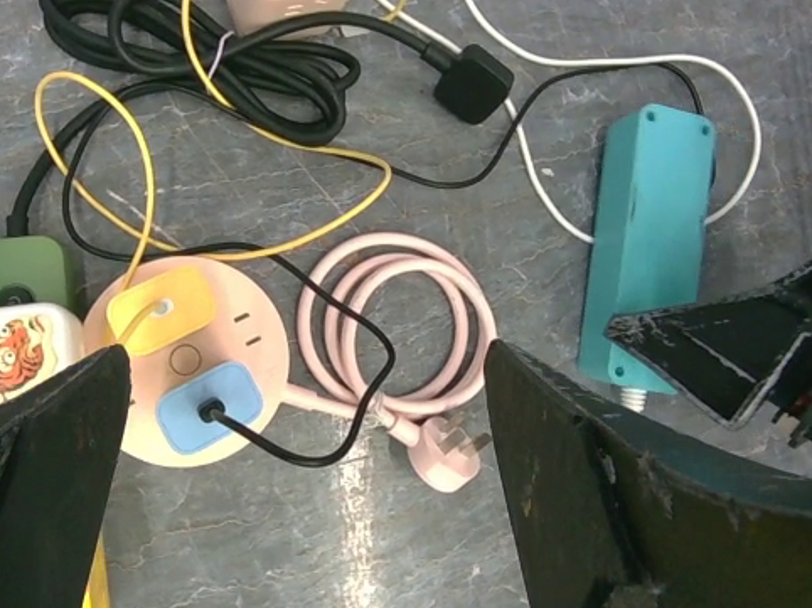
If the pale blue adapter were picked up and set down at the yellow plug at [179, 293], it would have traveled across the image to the left.
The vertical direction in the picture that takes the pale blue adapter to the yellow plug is down.
